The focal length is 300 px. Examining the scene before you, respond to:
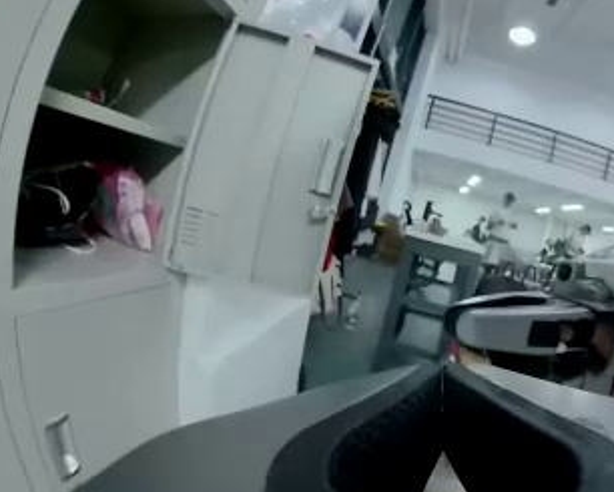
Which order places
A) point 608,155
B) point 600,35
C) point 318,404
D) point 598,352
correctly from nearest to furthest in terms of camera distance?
1. point 318,404
2. point 598,352
3. point 600,35
4. point 608,155

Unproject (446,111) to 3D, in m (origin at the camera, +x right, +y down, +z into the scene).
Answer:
(2.534, -2.640, 5.065)

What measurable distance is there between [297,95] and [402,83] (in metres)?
4.84

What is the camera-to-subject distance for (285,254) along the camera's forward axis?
1.756 ft

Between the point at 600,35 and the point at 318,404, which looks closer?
the point at 318,404

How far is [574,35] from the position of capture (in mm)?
2953

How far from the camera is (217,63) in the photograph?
18.68 inches

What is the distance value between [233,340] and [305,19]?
81.1cm

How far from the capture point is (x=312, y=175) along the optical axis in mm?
509

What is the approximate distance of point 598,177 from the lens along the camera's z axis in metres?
3.78

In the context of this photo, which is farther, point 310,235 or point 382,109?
point 382,109

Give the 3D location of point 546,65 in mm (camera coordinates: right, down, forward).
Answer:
(4324, -3588, 3944)

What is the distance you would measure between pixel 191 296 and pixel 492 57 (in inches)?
262.21

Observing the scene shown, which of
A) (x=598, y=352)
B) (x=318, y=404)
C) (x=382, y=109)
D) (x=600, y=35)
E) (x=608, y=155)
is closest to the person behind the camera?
(x=318, y=404)

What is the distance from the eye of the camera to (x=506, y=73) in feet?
14.73

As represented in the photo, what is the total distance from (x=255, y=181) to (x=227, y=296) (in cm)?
24.3

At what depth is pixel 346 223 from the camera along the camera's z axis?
1616 mm

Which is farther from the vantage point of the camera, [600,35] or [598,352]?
[600,35]

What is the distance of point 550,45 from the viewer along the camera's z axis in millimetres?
3449

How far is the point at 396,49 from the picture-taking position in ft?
11.27

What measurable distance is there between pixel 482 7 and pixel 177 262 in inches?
228.11

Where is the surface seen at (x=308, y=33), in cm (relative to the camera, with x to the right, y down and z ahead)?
(-3.9, -58.9, 76.9)

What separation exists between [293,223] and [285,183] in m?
0.07
